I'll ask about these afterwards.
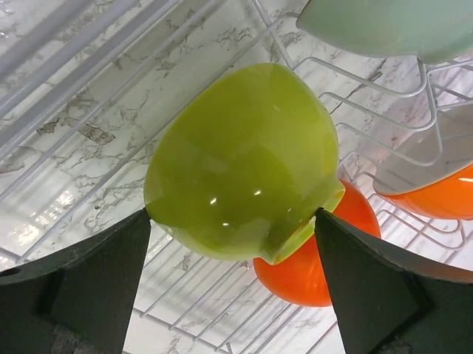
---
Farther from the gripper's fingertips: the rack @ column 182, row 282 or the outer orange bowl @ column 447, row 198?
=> The outer orange bowl
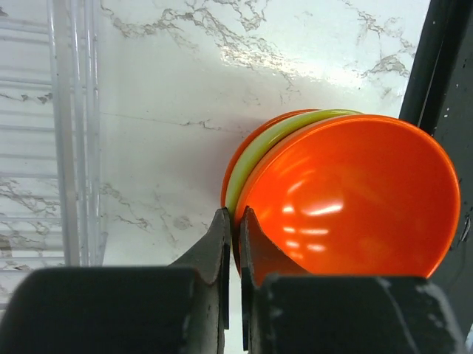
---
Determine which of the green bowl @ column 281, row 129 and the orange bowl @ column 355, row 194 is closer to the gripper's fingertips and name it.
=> The green bowl
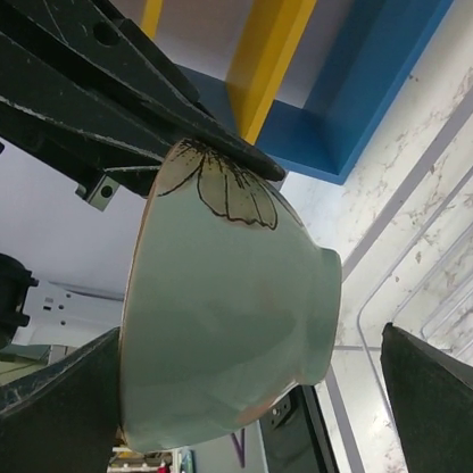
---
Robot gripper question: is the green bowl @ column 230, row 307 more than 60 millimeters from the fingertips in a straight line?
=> Nope
